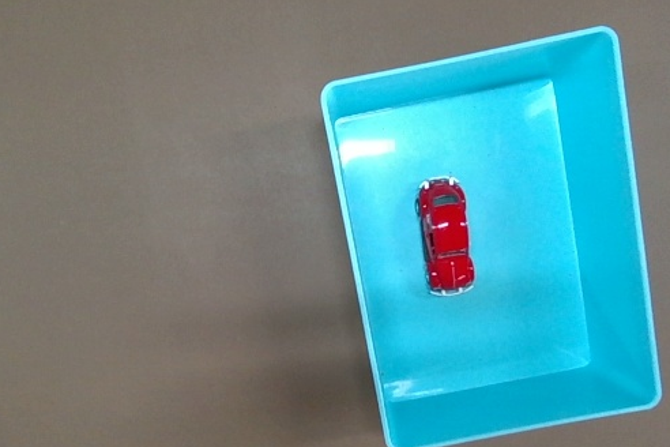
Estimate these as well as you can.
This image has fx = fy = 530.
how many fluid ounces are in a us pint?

there are 16 us fluid ounces in a us pint.

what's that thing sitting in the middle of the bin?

a red toy car

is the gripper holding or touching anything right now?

no, nothing visible

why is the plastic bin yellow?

the bin isn't yellow, it's light blue.

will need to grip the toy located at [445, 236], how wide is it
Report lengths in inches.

Around 1.6 inches, I'd say.

